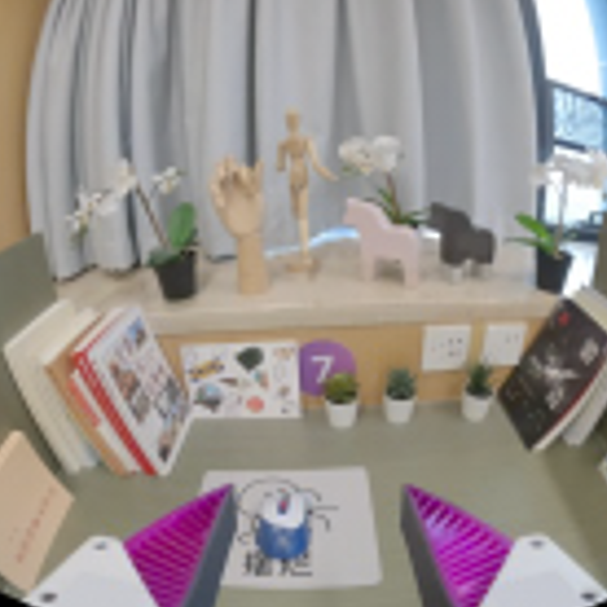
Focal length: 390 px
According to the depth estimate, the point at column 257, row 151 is 882 mm from the camera.
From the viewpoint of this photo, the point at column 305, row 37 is 795 mm away.
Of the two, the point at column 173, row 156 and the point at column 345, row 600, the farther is the point at column 173, row 156.
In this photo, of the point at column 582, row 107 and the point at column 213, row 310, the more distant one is the point at column 582, row 107.
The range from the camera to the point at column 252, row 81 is 841 mm.
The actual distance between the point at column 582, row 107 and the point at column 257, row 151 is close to 1130 mm.
